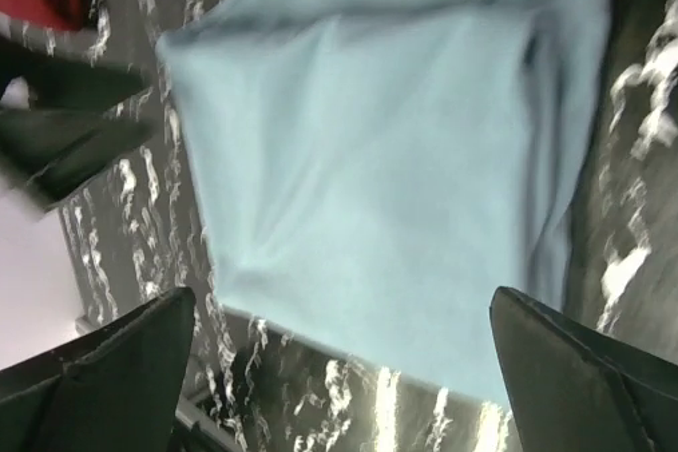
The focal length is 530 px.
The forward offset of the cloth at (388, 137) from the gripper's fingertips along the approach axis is 12.1 cm.
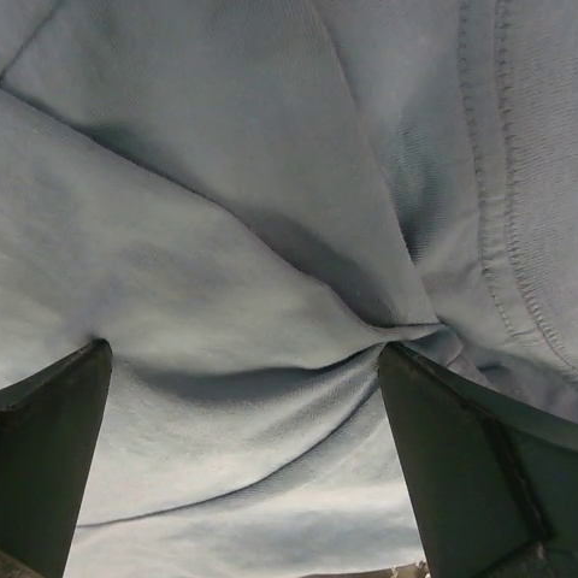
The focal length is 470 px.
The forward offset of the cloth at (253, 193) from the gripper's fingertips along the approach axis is 1.4 cm.
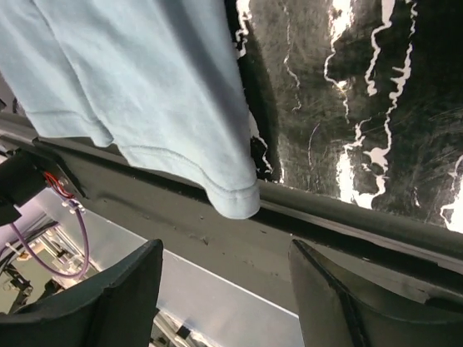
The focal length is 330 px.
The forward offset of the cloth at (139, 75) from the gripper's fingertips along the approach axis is 8.9 cm.
